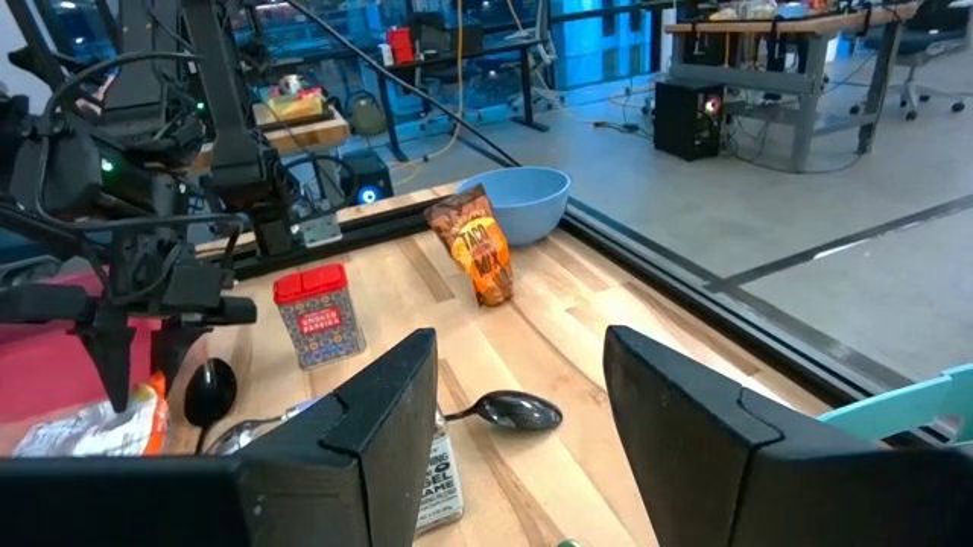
If this photo were mirrored side-to-side, on which side of centre would the small red spice tin at (x=312, y=297) be: right or left?
right

In a left-to-right mirrored copy of this picture, which half holds the small red spice tin at (x=312, y=297): right or left?
right

